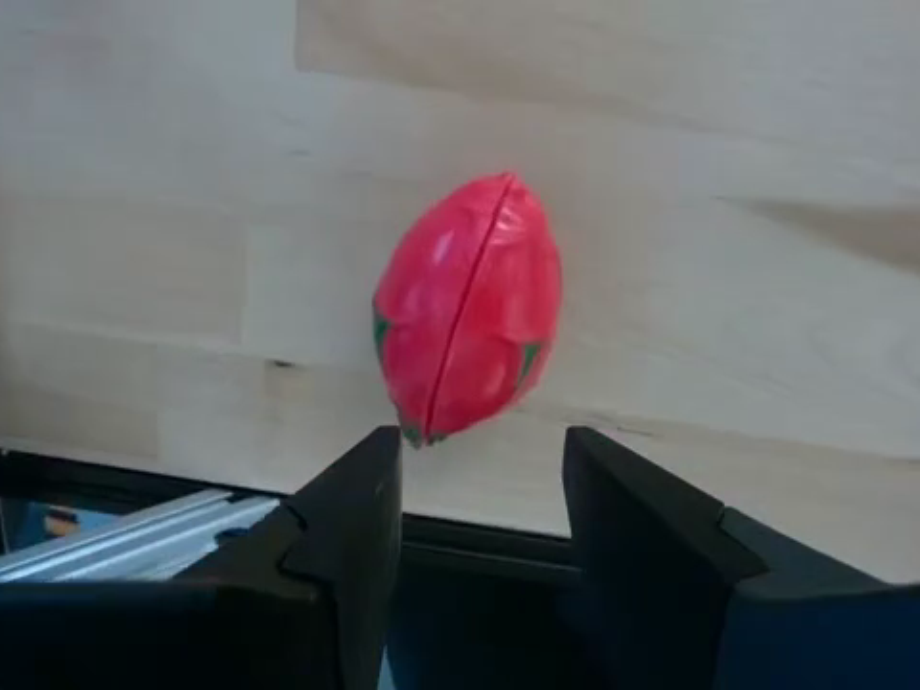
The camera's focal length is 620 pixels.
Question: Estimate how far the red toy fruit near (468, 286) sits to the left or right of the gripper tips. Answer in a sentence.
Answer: The left-right offset of the red toy fruit near (468, 286) with respect to the end effector is 0.3 cm to the left.

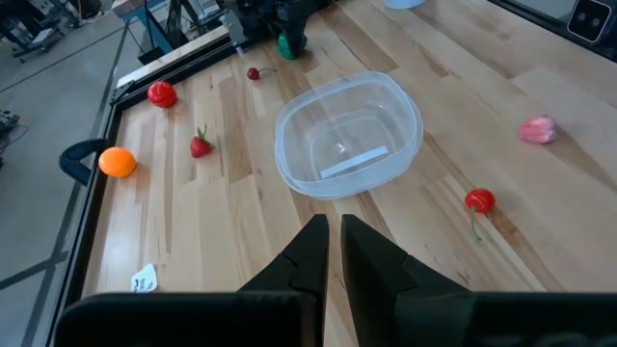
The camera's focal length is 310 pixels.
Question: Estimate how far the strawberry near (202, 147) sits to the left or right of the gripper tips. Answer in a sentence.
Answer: The left-right offset of the strawberry near (202, 147) with respect to the end effector is 18.2 cm to the left.

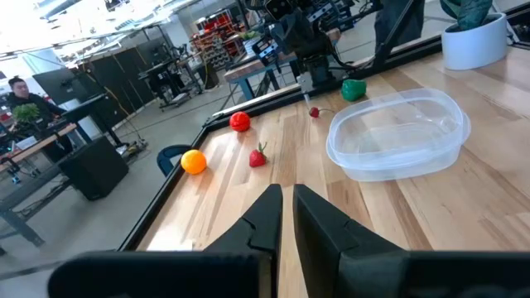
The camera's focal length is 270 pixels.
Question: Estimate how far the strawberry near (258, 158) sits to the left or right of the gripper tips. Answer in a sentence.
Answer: The left-right offset of the strawberry near (258, 158) with respect to the end effector is 2.6 cm to the left.

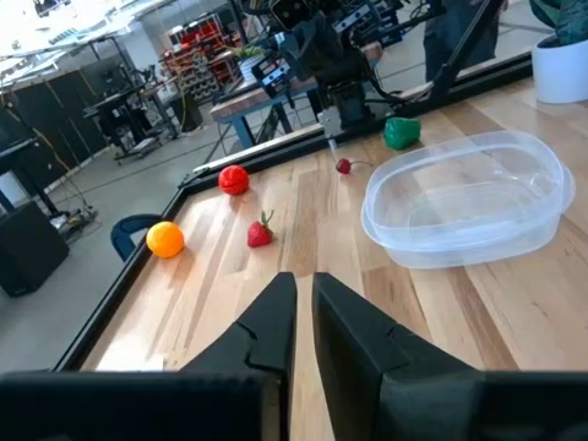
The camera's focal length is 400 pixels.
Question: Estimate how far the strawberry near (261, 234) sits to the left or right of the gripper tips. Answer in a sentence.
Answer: The left-right offset of the strawberry near (261, 234) with respect to the end effector is 2.7 cm to the left.

